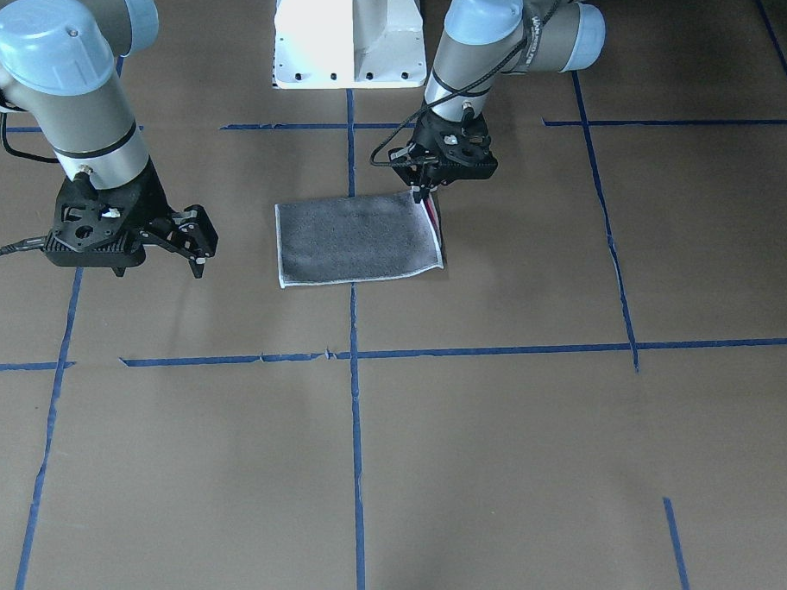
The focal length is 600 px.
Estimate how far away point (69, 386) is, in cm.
80.1
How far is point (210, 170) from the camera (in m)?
0.952
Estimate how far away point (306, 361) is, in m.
0.831
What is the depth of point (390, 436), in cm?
78.8
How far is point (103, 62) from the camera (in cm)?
47.4
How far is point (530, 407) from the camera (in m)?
0.815
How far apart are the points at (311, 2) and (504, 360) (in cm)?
67.5
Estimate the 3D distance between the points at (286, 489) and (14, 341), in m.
0.433
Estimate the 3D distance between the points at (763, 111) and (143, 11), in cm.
100.9
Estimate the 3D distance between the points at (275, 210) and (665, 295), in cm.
60.4
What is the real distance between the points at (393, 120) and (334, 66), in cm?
14.1
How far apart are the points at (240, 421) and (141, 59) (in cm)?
65.9
